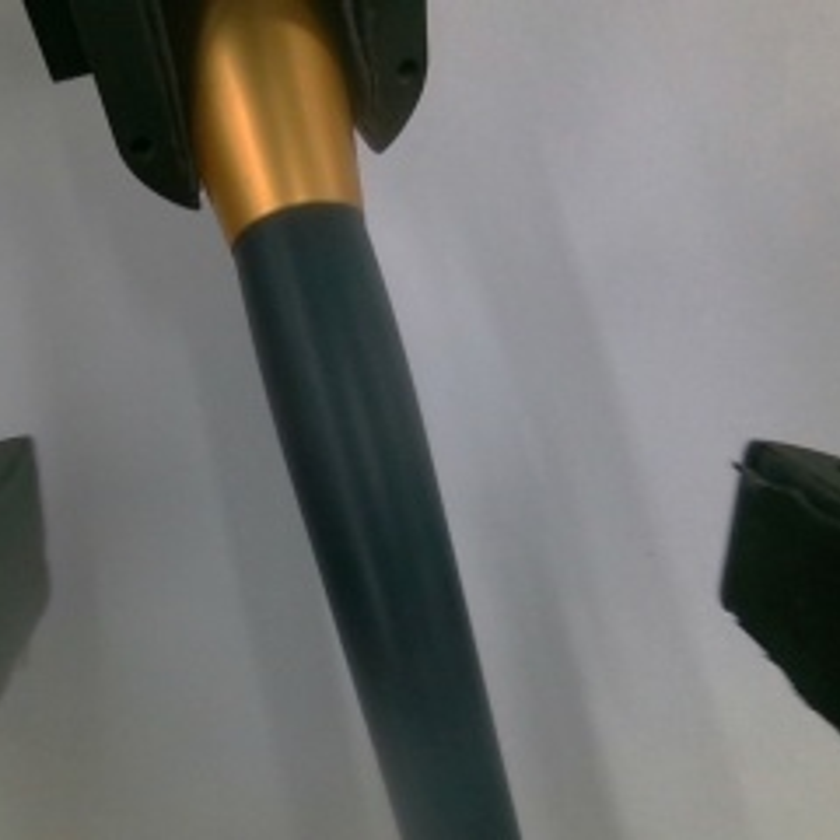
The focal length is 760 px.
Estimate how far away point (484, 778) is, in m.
0.08
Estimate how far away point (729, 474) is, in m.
0.15
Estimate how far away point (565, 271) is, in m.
0.16
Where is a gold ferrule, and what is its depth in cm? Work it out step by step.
Location: (271, 106)
Edges: (192, 127), (345, 89)
Span in pixels = sqrt((345 - 192)^2 + (127 - 89)^2) = 158 px
Real span: about 1.9 cm
Depth = focal length * real span / span in pixels = 760 * 1.9 / 158 = 9.1 cm
